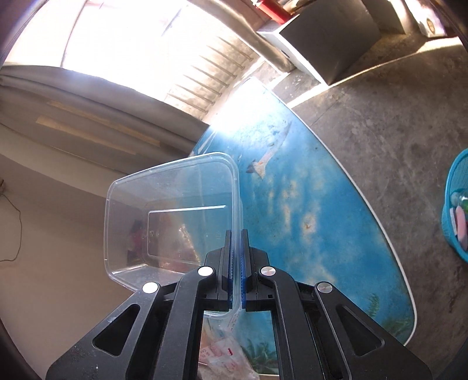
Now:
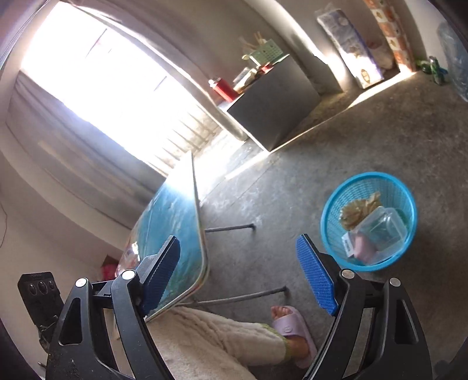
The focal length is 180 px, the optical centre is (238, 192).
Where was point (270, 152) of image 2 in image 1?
[330, 85]
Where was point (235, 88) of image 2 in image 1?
[284, 8]
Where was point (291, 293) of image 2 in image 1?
hidden
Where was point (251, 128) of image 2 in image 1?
[308, 55]
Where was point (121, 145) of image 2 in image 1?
[135, 89]
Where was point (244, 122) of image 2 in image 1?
[299, 47]
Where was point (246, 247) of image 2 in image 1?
hidden
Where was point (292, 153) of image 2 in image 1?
[361, 91]
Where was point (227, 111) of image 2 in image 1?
[279, 34]
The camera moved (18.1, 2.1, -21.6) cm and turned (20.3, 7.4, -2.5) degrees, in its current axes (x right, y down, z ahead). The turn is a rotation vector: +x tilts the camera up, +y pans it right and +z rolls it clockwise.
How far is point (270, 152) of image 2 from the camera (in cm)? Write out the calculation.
In image 1: (330, 85)
Lens distortion: too large to triangulate
Depth ≈ 115.7 cm
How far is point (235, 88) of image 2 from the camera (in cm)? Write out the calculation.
In image 1: (284, 8)
Lens distortion: too large to triangulate
Depth ≈ 97.4 cm
